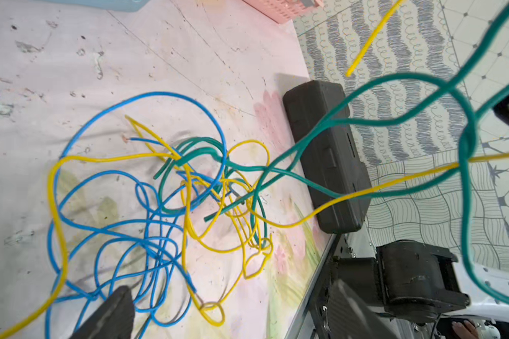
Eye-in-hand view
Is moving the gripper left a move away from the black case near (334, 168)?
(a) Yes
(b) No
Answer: a
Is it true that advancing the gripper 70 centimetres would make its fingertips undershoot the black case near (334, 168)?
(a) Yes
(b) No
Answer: b
